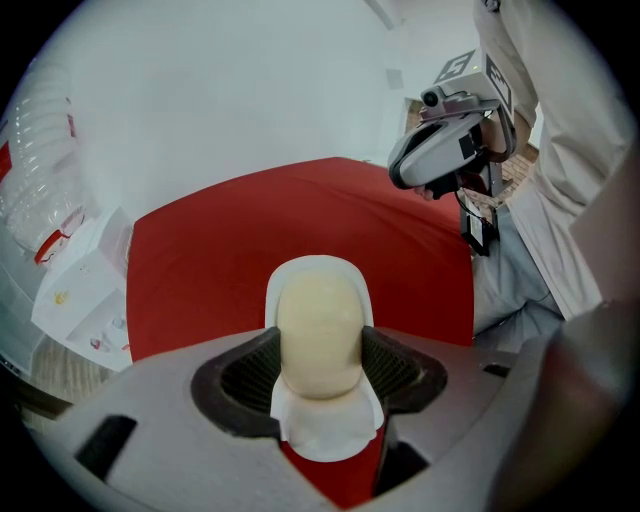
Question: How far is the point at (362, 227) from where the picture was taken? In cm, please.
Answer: Around 29.6 cm

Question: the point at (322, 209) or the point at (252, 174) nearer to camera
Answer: The point at (322, 209)

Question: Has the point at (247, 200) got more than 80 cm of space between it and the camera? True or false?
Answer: False

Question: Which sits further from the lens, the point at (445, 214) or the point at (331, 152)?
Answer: The point at (331, 152)

